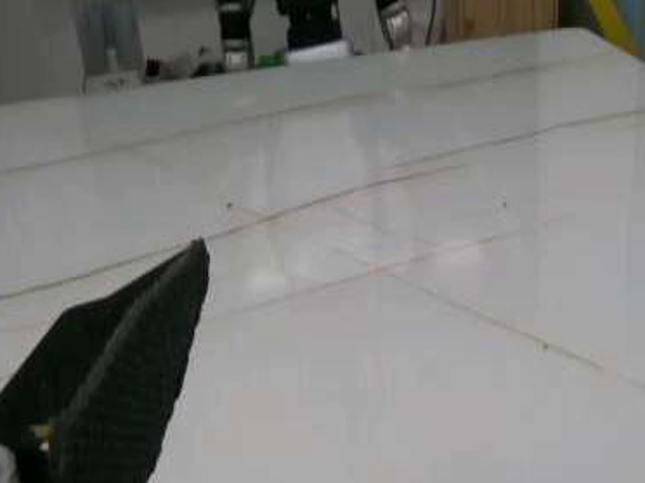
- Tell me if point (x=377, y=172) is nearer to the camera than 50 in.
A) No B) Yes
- B
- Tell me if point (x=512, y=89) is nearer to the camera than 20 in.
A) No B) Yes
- A
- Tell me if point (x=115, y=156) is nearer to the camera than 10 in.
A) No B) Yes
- A
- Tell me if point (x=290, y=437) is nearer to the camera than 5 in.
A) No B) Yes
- A
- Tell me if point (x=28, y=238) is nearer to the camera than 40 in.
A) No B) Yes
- B
